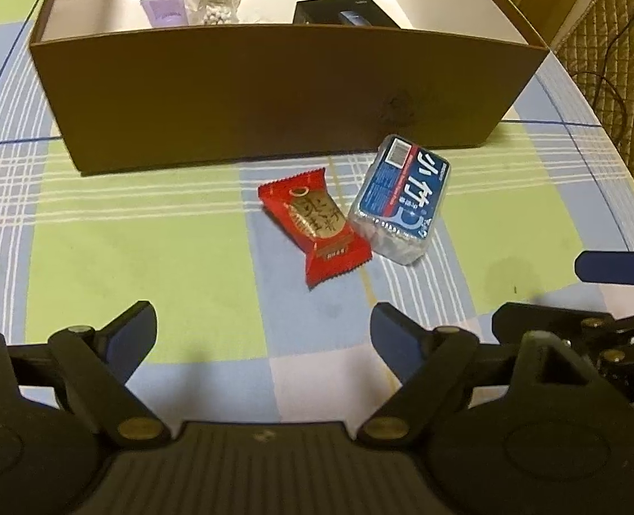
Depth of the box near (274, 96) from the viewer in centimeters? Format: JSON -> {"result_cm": 23.6}
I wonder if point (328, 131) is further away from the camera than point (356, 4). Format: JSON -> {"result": false}
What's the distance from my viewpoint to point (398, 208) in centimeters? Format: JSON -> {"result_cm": 26.7}
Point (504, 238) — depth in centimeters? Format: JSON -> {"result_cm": 31.4}
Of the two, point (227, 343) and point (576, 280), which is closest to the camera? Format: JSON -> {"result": "point (227, 343)"}
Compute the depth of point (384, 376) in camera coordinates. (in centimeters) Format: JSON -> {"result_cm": 24.8}
